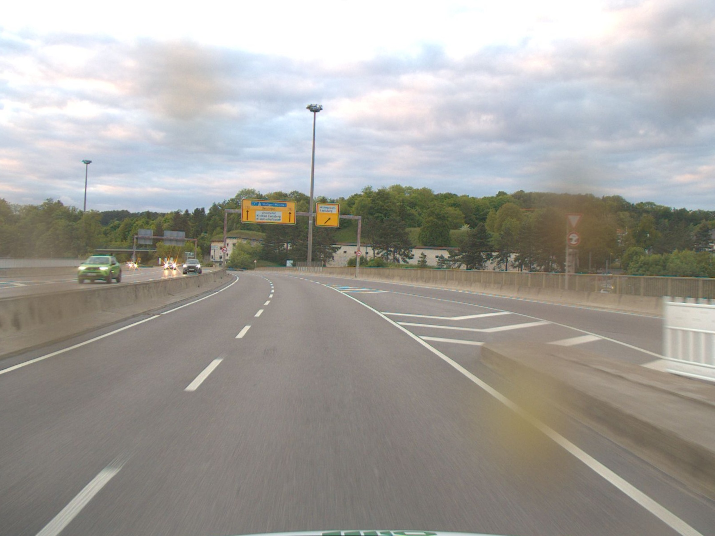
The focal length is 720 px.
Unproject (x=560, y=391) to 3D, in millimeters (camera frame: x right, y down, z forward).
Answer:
(2270, 1324, 8143)

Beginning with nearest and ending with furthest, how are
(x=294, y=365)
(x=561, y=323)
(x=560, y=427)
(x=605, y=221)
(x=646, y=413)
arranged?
(x=646, y=413) → (x=560, y=427) → (x=294, y=365) → (x=561, y=323) → (x=605, y=221)

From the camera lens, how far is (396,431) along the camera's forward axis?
22.4 ft

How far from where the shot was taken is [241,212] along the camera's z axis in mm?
75832

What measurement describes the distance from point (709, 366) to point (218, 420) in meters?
6.09

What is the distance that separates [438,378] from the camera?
32.8 ft

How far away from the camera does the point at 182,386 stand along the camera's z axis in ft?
30.1

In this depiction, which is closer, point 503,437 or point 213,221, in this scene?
point 503,437

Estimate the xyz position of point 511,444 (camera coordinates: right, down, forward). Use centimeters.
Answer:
(135, 148, 640)

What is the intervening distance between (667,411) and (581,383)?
55.7 inches

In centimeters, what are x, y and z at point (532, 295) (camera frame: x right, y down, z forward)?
(827, 125, 3433)

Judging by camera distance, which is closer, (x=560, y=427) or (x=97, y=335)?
(x=560, y=427)

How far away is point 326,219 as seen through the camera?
77.7 m

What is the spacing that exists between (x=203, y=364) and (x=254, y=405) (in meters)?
3.35

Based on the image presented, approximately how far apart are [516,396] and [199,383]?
3985 mm

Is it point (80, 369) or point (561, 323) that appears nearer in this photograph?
point (80, 369)

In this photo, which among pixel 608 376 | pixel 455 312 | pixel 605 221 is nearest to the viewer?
pixel 608 376

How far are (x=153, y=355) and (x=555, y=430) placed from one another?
7391 millimetres

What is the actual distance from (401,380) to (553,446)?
3.58 meters

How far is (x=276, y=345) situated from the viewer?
542 inches

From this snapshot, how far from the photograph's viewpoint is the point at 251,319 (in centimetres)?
1968

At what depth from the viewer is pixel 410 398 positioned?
334 inches

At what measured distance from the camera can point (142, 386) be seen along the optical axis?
9050 mm
